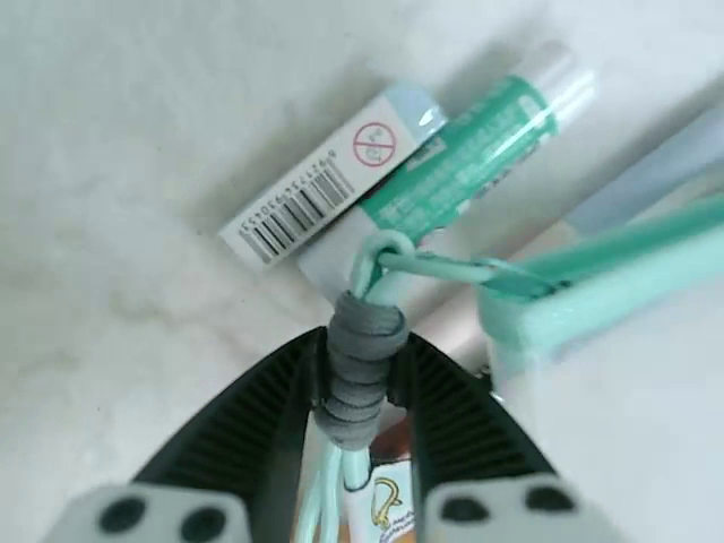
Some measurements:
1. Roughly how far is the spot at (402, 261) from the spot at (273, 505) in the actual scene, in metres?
0.061
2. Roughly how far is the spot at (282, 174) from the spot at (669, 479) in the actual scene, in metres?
0.204
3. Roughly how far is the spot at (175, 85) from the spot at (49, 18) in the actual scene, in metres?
0.038
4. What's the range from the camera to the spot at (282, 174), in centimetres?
15.9
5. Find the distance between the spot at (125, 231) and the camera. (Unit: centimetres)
15.5
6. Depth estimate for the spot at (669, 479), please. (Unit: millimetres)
218
